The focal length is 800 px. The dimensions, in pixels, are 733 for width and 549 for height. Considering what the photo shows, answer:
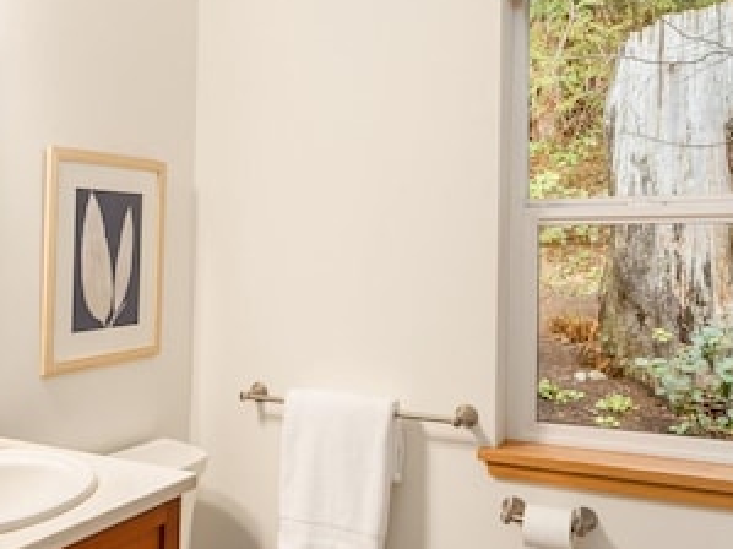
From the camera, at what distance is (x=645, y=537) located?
1.95 metres

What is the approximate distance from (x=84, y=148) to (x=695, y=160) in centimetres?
150

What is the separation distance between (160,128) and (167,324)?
0.58 meters

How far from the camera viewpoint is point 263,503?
7.64 ft

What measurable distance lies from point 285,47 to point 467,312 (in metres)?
0.92

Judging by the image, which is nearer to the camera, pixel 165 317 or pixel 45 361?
pixel 45 361

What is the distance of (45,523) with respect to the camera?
114 centimetres

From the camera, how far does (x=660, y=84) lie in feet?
6.87

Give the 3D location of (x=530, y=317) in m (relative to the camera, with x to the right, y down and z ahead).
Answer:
(0.42, 0.11, 2.18)

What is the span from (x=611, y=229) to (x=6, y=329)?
4.93 feet

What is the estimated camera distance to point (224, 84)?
2381mm

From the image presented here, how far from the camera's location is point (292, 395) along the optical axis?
2.18m

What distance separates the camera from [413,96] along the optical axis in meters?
2.14

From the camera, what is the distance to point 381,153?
7.13ft

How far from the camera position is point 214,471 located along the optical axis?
2396mm

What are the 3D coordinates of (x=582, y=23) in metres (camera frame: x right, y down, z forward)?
(0.54, -0.65, 2.15)

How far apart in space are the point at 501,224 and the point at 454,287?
0.20 meters

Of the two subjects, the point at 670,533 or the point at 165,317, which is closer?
the point at 670,533

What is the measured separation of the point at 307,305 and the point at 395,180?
1.41 feet

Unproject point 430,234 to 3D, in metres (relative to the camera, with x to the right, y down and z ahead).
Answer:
(0.16, -0.11, 2.12)
